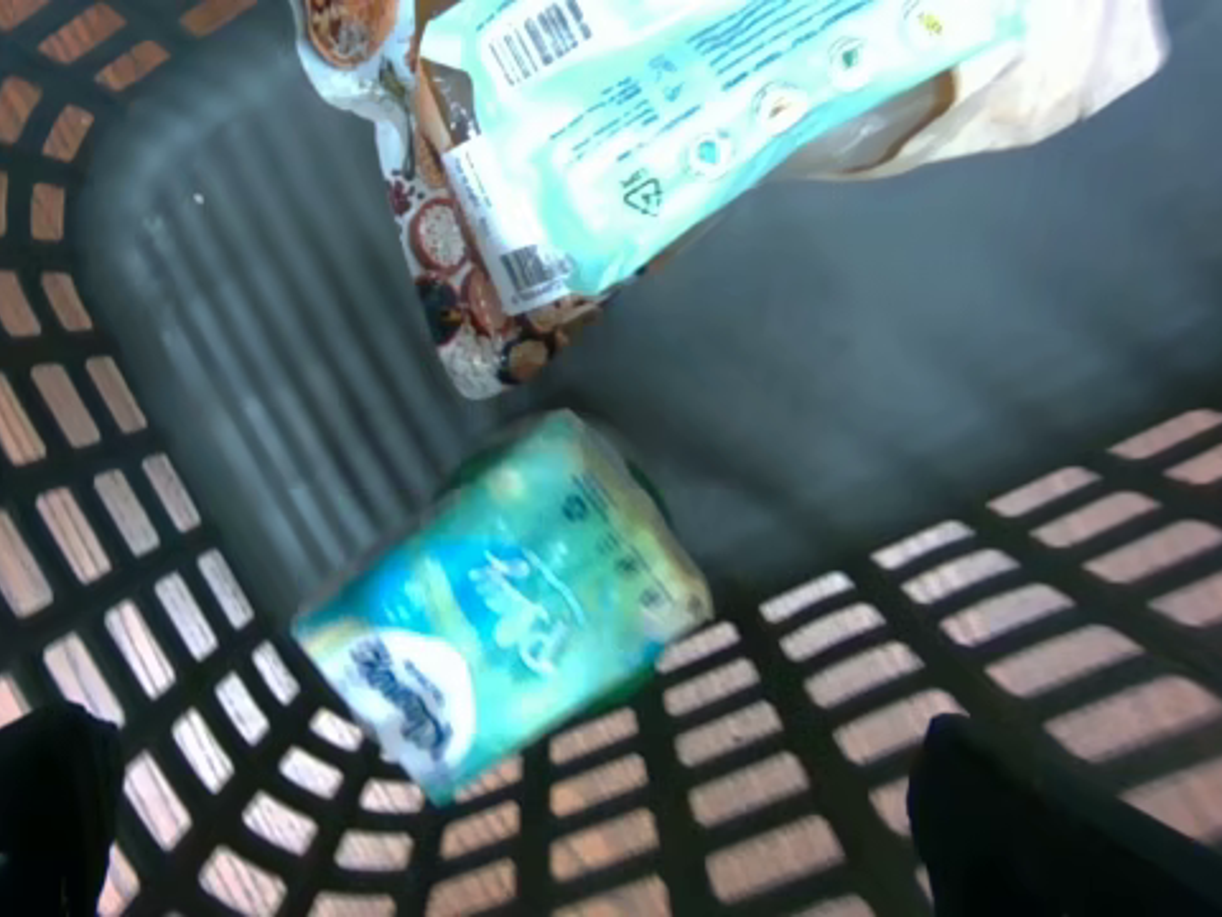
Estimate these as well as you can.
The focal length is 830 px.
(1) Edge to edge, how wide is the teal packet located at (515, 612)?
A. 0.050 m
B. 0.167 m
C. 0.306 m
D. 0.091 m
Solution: A
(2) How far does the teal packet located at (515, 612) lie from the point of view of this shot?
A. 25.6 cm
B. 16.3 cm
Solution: B
